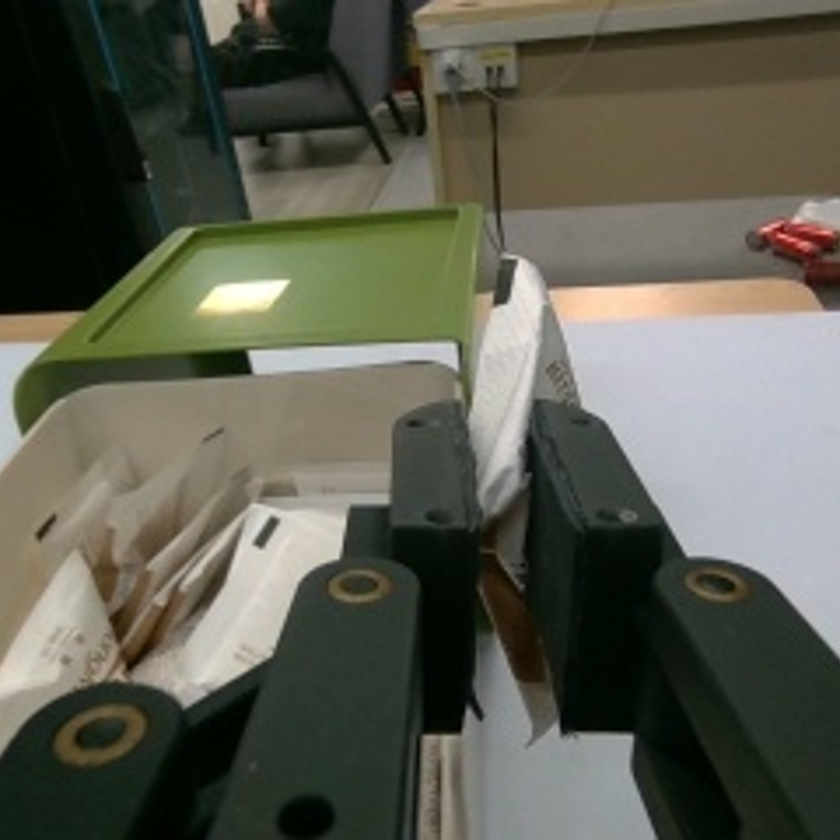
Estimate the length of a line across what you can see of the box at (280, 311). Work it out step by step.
Actual size ≈ 13.7 cm
Endpoints: (67, 331), (475, 293)
Size in pixels = √((475 - 67)² + (331 - 293)²) = 410 px
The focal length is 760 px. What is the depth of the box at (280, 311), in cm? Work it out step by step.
Distance from the camera = focal length · actual size / size in pixels = 760 · 13.7 / 410 = 25.4 cm
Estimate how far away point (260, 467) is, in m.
0.253
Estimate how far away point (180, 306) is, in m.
0.267
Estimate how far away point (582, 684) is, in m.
0.080
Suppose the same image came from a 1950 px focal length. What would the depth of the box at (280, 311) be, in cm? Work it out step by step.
Distance from the camera = focal length · actual size / size in pixels = 1950 · 13.7 / 410 = 65.2 cm
